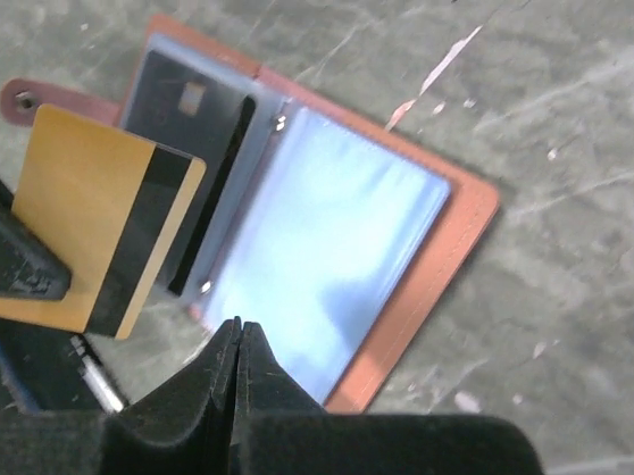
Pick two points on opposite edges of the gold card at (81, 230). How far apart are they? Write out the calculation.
True size ≈ 5.2 cm
Endpoints: (13, 208), (163, 256)
Apparent size = √((163 − 13)² + (256 − 208)²) = 157 px
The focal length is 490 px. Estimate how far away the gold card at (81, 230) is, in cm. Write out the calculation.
Distance = focal length × true size / apparent size = 490 × 5.2 / 157 = 16.2 cm
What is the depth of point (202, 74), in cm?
18.3
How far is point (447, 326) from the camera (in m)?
0.16
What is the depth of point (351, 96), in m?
0.17
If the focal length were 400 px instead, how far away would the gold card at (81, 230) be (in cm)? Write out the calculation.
Distance = focal length × true size / apparent size = 400 × 5.2 / 157 = 13.2 cm
